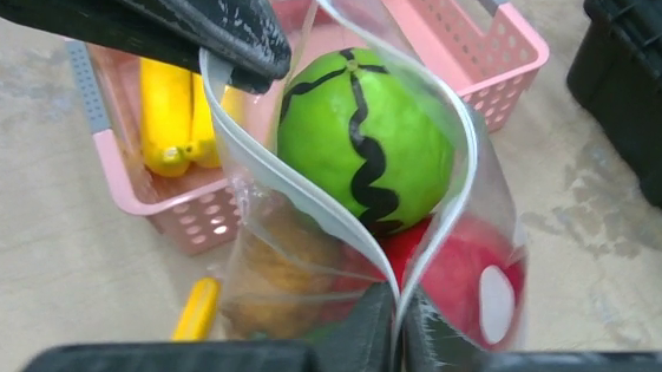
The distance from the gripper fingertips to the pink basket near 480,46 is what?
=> 32.0cm
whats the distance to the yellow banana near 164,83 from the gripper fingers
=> 29.1cm
